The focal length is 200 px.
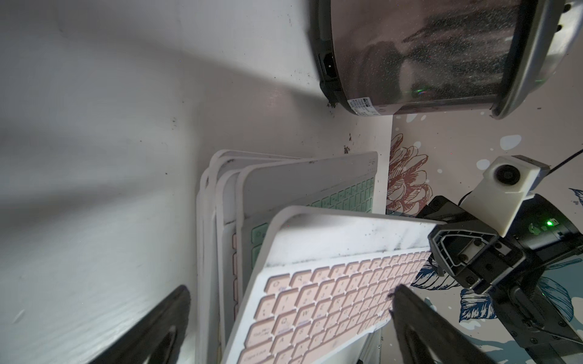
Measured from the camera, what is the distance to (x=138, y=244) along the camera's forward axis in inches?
4.83

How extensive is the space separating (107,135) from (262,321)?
0.123 metres

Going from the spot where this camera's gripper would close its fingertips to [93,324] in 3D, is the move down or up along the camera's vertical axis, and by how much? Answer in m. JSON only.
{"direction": "down", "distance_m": 0.024}

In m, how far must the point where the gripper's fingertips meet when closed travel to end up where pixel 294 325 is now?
0.054

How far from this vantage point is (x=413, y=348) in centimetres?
8.1

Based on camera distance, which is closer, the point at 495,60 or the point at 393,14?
the point at 495,60

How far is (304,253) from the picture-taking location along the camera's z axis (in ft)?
0.359

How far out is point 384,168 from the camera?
0.530m

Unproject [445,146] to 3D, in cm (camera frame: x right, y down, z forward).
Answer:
(40.0, -7.6, 52.4)

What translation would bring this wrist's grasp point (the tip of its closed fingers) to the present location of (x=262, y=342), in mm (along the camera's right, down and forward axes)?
(-17, 41, 26)

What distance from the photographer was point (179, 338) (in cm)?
8.6

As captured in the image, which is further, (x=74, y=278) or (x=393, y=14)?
(x=393, y=14)

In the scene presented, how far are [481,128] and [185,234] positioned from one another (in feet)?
2.079

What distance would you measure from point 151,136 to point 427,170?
633mm

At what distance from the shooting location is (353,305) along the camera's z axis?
0.580ft

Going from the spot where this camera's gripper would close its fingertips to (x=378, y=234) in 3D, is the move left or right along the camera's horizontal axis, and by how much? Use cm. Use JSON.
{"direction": "right", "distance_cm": 6.5}

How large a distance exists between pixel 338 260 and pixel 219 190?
0.280ft

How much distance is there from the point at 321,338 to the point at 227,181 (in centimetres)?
14.3

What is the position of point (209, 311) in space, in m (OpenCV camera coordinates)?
(-0.051, 0.078, 0.128)

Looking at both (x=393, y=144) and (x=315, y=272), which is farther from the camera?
(x=393, y=144)

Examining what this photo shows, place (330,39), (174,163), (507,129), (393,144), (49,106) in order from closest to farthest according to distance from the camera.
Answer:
1. (49,106)
2. (174,163)
3. (330,39)
4. (507,129)
5. (393,144)

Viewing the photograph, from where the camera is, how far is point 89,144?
0.329ft

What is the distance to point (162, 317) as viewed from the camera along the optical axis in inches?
2.91

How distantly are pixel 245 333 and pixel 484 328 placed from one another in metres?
0.722

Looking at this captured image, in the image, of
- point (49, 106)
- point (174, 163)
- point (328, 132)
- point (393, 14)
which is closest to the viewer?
point (49, 106)

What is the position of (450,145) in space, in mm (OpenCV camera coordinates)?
(407, -78, 518)

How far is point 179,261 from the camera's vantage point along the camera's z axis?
0.143 meters
